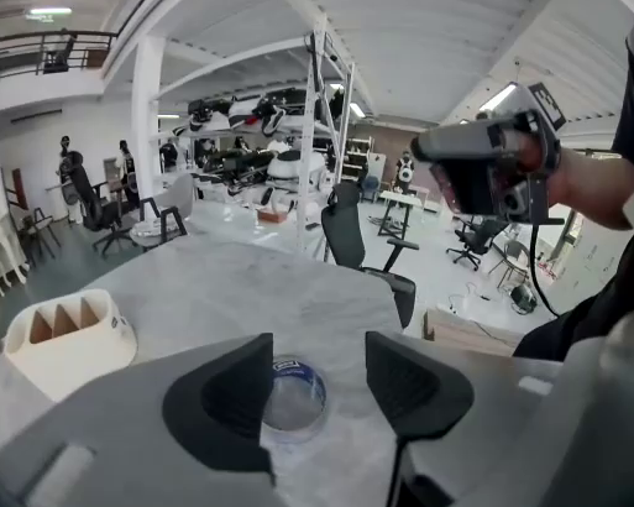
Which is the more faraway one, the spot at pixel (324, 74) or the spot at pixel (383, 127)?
spot at pixel (383, 127)
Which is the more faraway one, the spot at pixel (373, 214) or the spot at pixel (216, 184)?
spot at pixel (373, 214)
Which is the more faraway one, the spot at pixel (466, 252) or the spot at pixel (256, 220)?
spot at pixel (466, 252)
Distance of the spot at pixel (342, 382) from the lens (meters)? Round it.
0.2
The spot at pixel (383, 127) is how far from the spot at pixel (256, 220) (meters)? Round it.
5.1
